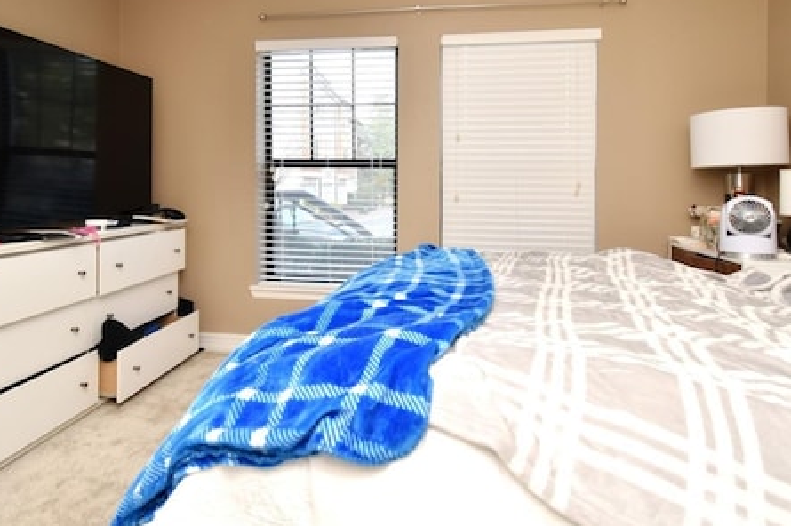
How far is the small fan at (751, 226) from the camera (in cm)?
226.2
